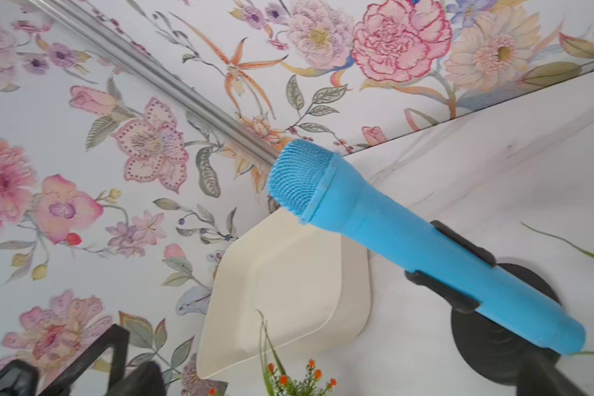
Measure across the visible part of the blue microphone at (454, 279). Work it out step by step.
Physical span: about 22.9 cm
Edge pixels: (277, 159), (563, 354)
Span in the image = sqrt((563 - 277)^2 + (354 - 159)^2) = 346 px
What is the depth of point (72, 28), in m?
0.612
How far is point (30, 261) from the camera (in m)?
0.544
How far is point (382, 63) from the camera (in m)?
0.533
